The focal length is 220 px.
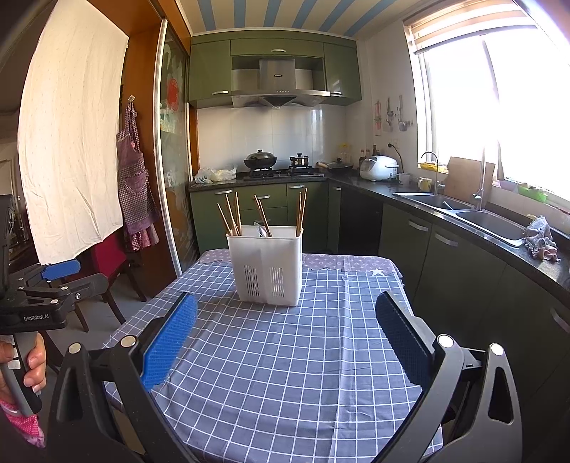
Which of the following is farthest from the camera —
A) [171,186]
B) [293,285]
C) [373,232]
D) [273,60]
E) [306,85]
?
[306,85]

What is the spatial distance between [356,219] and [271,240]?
1.284 metres

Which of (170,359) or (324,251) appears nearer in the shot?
(170,359)

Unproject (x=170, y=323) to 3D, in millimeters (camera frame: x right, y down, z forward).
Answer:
(-51, 40, 84)

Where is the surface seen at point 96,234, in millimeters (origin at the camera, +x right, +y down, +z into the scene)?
(-1001, -3, 853)

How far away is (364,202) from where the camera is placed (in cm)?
138.3

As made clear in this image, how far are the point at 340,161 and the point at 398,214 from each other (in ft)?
4.244

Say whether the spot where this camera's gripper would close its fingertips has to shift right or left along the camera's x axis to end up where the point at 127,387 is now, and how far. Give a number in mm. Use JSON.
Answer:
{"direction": "left", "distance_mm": 50}

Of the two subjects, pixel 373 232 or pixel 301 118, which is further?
pixel 301 118

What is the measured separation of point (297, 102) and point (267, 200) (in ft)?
3.742

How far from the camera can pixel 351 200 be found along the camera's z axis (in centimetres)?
157.7

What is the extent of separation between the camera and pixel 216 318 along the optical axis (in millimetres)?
412

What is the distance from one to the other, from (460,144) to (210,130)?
7.727ft

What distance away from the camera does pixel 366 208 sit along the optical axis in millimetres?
1369

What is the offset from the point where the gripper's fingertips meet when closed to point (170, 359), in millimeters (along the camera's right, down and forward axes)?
(-52, 19, -52)

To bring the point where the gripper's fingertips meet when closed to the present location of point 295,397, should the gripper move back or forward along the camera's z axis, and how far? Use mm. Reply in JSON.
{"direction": "forward", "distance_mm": 117}

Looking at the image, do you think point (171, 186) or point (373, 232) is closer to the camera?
point (373, 232)

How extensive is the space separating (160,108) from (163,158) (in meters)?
0.366

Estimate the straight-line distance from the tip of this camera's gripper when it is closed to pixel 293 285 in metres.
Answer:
0.301

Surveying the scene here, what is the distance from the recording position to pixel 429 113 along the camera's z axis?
4.141ft

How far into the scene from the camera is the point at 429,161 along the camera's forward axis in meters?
1.365

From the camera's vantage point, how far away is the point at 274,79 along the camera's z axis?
1785mm

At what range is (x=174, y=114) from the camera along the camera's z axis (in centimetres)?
143.3

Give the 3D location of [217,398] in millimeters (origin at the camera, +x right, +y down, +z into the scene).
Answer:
(-94, 235, 241)

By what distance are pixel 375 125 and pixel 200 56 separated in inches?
74.74

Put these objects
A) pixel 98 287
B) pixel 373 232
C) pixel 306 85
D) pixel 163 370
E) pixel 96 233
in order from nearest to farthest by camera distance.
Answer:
pixel 163 370
pixel 98 287
pixel 96 233
pixel 373 232
pixel 306 85

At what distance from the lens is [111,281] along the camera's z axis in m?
1.102
